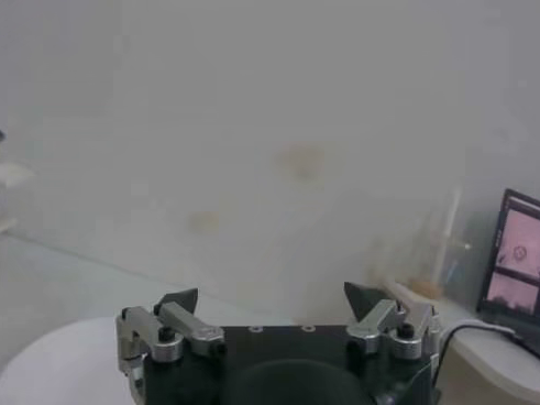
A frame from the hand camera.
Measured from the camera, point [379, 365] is 14.5cm away.
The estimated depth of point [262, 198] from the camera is 71.4cm.
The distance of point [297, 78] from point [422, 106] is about 25.4cm.
